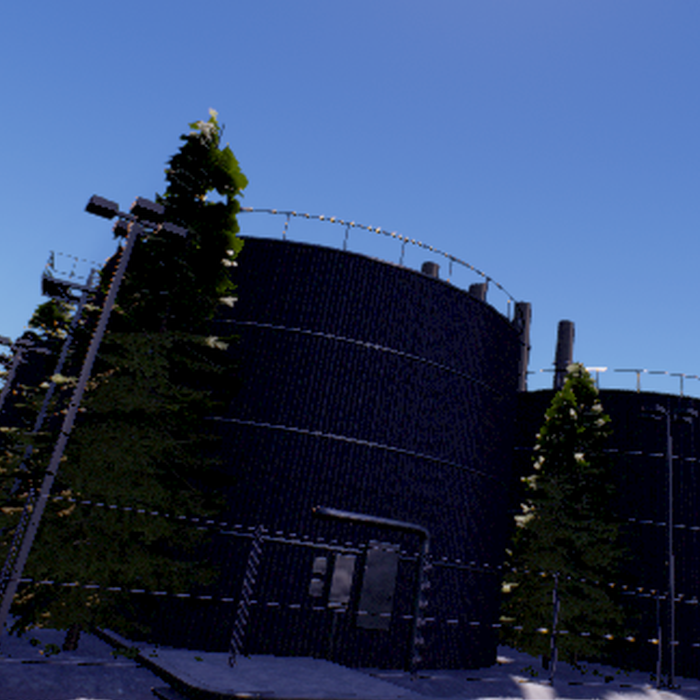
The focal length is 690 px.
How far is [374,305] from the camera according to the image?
23.5 m

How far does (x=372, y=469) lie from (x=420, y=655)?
206 inches

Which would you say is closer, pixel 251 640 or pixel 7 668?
pixel 7 668

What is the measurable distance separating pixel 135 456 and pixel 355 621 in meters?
7.93

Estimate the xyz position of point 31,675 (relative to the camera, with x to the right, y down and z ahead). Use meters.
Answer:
(-5.78, 5.92, 14.73)

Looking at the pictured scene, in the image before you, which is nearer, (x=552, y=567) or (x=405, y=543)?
(x=405, y=543)

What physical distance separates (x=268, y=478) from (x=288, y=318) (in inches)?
196

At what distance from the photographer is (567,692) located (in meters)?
21.8

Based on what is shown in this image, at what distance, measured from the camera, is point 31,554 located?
17.0 metres

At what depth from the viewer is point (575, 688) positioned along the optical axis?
22.5 meters

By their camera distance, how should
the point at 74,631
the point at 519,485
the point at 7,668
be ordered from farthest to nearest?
the point at 519,485 > the point at 74,631 > the point at 7,668

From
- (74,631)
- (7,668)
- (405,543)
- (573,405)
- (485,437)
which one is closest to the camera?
(7,668)

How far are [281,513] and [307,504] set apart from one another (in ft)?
2.53

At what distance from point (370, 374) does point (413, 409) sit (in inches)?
74.1

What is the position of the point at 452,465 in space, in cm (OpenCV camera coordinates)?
(362, 379, 2383)

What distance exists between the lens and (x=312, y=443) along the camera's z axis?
22.0 m

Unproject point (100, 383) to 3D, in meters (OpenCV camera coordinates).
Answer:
(-6.02, 0.70, 18.30)

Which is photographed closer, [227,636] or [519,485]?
[227,636]

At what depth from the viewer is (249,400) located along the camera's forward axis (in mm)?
22260

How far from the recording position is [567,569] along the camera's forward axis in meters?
26.5

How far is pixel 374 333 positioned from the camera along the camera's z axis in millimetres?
23230

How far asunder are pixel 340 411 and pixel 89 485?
772 cm

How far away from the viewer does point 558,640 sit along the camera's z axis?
2588 centimetres
